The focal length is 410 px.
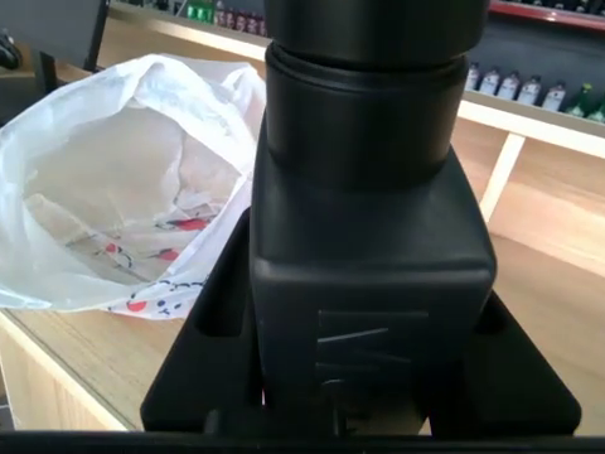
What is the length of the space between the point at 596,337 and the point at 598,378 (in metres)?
0.068

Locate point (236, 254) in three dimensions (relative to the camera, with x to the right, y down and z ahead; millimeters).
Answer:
(-15, 6, 95)

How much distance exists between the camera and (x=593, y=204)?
0.486 m

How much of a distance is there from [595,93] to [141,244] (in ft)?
4.385

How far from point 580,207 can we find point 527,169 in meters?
0.077

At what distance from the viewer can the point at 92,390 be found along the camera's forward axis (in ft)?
0.847

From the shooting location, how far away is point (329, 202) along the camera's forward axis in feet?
0.217

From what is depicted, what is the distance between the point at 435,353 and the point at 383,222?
0.98 inches

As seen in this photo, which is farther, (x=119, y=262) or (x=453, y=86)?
(x=119, y=262)

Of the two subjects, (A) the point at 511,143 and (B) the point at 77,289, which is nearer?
(B) the point at 77,289

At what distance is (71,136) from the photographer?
42.3cm

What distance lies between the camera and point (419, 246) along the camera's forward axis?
60mm

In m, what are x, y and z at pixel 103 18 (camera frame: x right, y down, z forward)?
(-0.269, -0.283, 0.553)

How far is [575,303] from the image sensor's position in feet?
1.500

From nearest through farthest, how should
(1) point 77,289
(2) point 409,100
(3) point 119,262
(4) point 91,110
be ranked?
(2) point 409,100
(1) point 77,289
(3) point 119,262
(4) point 91,110

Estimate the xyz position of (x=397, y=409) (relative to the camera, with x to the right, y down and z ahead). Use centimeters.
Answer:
(1.9, 3.6, 8.1)

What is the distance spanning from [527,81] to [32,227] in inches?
53.18

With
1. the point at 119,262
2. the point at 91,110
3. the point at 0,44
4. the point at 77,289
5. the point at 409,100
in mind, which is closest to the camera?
the point at 409,100

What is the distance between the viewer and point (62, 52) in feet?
1.926

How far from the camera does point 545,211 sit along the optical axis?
1.699 feet

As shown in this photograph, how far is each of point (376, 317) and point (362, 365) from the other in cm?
1.3

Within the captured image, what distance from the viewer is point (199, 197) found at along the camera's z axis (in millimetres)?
501
